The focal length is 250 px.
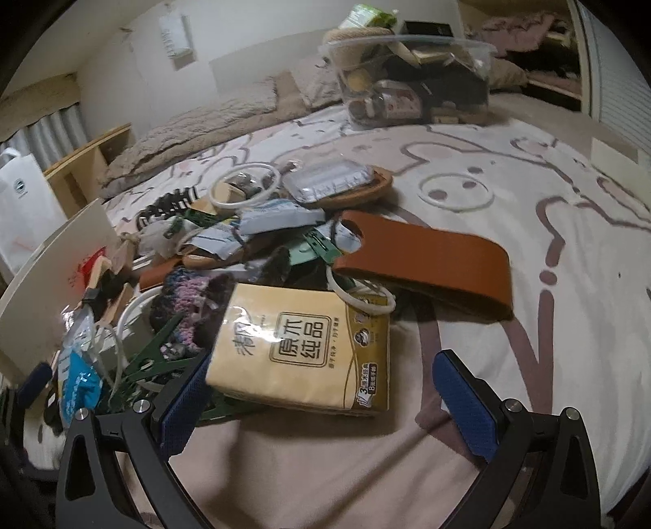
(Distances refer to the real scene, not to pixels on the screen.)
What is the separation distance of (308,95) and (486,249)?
2.844 feet

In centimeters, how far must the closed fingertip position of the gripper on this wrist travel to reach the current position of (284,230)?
9.9

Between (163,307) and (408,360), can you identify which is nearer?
(408,360)

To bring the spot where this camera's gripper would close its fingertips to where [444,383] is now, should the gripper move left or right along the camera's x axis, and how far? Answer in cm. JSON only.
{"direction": "right", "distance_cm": 4.7}

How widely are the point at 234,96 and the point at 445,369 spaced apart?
109.7cm

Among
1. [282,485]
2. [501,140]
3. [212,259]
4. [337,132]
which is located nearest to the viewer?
[282,485]

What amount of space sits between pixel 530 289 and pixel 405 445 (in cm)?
11.4

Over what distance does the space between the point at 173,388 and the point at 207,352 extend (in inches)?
1.06

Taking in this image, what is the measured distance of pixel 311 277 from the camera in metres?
0.140

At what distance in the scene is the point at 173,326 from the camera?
0.118 metres

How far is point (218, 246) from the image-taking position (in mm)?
178

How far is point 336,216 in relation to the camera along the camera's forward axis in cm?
19.3

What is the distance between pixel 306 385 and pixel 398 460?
0.160ft

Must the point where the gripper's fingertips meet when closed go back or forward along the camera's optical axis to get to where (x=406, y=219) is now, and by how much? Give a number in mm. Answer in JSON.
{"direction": "forward", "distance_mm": 70}

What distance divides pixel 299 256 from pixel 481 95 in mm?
549

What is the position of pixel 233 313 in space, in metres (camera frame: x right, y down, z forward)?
(-0.042, 0.015, 0.106)

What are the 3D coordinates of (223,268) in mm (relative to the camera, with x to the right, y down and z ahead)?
(-78, -9, 175)

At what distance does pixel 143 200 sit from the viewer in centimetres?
52.5

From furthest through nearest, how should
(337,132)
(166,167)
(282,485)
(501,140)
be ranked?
1. (166,167)
2. (337,132)
3. (501,140)
4. (282,485)

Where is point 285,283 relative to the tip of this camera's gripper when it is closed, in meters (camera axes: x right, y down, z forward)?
(-0.025, -0.035, 0.008)

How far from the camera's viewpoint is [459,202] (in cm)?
19.9

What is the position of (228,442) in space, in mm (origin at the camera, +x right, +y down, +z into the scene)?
(-49, 81, 98)

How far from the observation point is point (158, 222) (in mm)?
236

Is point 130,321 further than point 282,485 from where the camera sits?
Yes

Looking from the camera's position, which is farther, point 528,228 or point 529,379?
point 528,228

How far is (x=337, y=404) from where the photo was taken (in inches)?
3.30

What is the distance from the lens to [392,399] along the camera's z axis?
10.0 centimetres
